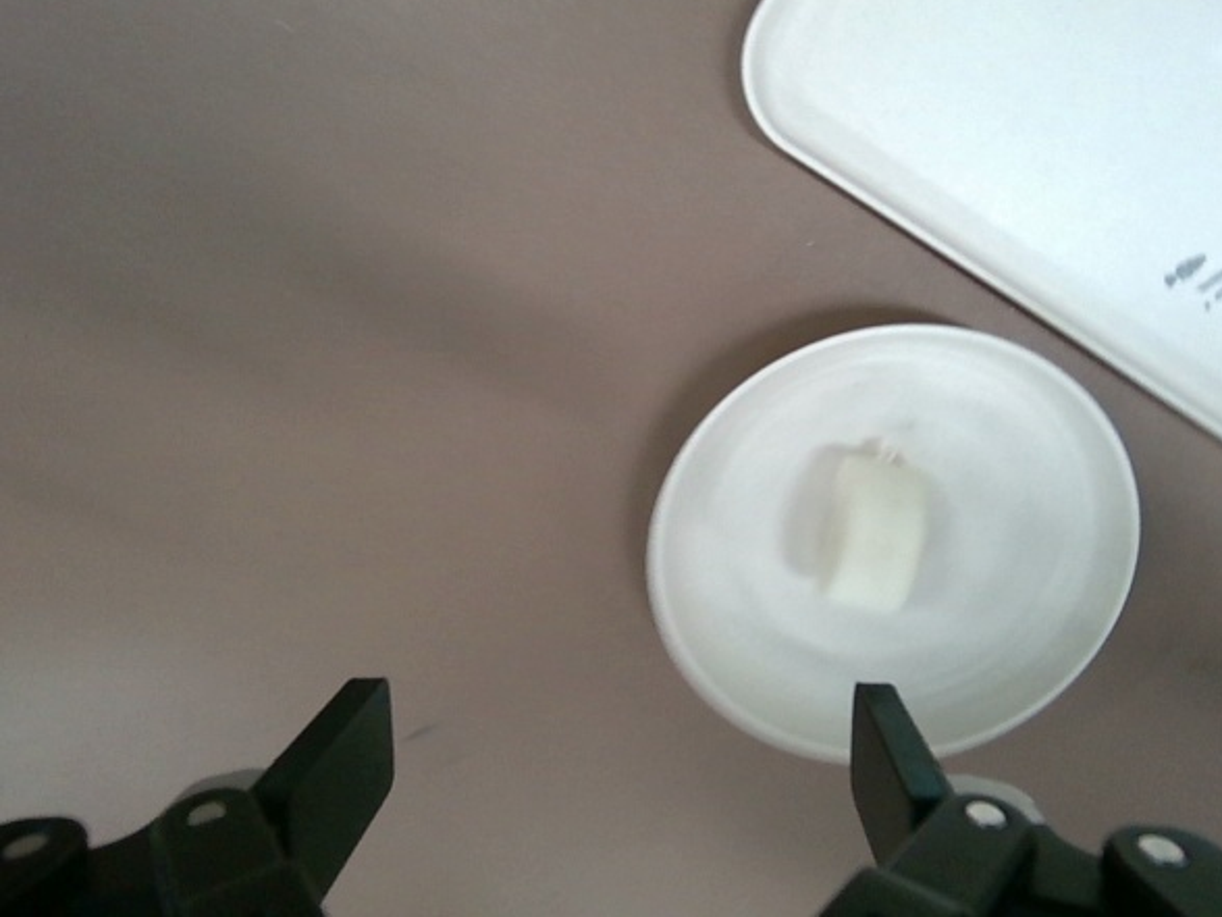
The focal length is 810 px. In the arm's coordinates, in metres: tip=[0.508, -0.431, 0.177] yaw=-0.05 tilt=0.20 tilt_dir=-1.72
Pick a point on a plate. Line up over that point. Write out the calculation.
Plate: at (998, 608)
Where the gripper would land: (655, 446)
Offset right in the image: about 0.153 m
Offset up in the image: about -0.077 m
Image right, in the arm's axes = (cos(yaw), sin(yaw)) = (cos(-0.05), sin(-0.05)) = (0.999, -0.050)
Image up, in the arm's axes = (-sin(yaw), cos(yaw)) = (0.050, 0.999)
Move = offset right * image right + offset up * image up = 0.153 * (0.999, -0.050) + (-0.077) * (0.050, 0.999) = (0.149, -0.085) m
Goal = tip + move = (0.508, -0.431) + (0.149, -0.085) = (0.657, -0.516) m
Distance to move = sqrt(0.149^2 + (-0.085)^2) = 0.172 m
Already lined up (within 0.02 m)? 0.172 >= 0.02, so no
